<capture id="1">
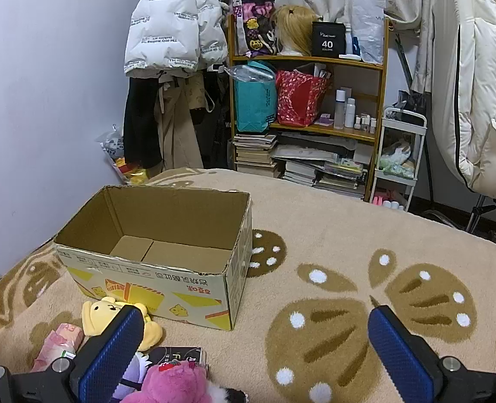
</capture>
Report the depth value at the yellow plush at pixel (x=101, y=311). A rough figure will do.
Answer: 27 centimeters
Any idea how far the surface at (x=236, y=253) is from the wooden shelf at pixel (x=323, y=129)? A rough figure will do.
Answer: 100 centimeters
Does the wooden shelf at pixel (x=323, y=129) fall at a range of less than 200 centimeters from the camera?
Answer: yes
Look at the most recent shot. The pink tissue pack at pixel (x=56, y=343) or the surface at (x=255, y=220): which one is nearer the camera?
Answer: the pink tissue pack at pixel (x=56, y=343)
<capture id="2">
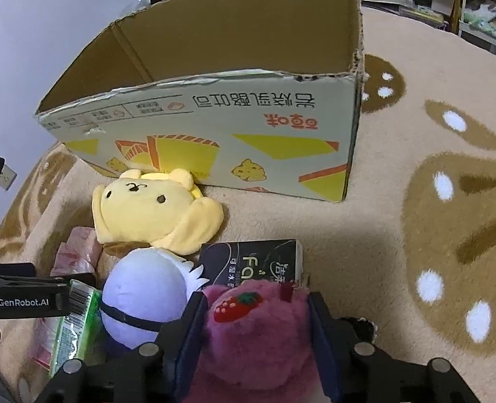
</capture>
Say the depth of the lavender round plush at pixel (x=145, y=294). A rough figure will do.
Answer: 13 centimeters
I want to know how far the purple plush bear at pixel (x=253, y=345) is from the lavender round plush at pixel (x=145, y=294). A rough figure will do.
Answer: 8 centimeters
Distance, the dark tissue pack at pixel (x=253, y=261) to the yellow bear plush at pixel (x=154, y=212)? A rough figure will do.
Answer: 8 centimeters
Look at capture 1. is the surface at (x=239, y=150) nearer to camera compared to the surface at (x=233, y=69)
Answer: no
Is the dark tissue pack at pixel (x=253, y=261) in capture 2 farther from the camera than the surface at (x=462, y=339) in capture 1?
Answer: no
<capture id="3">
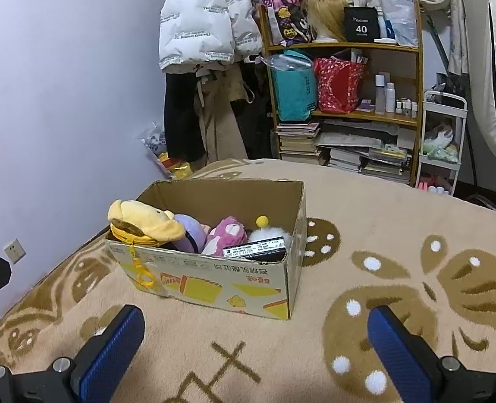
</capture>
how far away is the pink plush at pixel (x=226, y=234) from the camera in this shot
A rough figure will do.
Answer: 37 centimeters
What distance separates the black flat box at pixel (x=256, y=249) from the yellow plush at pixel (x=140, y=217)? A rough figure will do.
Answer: 15 centimeters
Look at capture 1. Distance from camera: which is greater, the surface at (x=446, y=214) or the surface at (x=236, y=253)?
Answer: the surface at (x=446, y=214)
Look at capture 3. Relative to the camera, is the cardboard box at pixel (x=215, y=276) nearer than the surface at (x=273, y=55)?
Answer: yes
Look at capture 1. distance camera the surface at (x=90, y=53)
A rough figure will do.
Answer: 101 centimeters
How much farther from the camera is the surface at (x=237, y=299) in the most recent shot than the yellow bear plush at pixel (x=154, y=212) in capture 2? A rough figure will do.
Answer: 13 centimeters
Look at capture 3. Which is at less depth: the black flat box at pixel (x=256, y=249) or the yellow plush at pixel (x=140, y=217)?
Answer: the black flat box
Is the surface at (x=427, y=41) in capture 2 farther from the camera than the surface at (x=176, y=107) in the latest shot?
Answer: no
